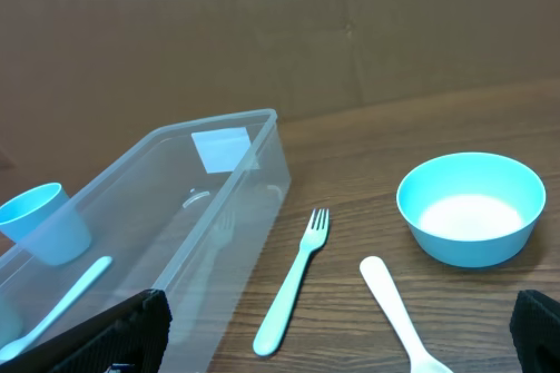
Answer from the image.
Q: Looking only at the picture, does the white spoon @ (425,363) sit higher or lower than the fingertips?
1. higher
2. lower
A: 2
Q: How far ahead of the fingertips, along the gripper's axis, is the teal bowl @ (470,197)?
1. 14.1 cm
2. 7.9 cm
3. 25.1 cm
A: 3
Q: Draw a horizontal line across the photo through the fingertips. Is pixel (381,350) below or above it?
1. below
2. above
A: 1
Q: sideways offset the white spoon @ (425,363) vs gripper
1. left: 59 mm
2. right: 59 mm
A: 2
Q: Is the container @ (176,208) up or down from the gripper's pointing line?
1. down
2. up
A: 1
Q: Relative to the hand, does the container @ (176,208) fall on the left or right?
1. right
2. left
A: 2
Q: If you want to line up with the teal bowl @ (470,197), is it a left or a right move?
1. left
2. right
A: 2
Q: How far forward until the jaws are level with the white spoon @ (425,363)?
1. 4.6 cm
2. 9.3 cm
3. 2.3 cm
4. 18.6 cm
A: 2
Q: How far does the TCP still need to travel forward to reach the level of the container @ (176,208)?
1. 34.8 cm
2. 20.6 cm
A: 1
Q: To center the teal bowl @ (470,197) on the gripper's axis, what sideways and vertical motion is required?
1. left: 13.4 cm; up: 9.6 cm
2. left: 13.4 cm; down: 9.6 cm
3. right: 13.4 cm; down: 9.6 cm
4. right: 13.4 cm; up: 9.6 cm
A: 3
